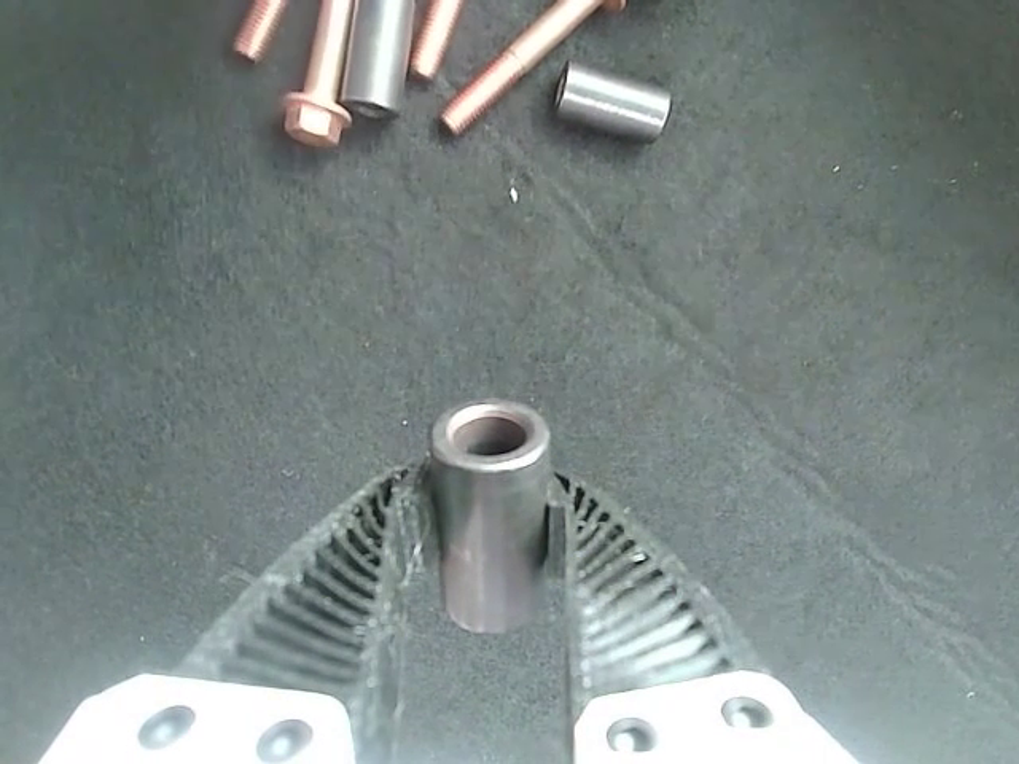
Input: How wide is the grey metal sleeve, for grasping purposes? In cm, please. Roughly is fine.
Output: 2 cm
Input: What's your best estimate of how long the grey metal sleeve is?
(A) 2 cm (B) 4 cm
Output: B
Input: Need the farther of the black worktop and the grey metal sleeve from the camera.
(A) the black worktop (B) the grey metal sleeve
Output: A
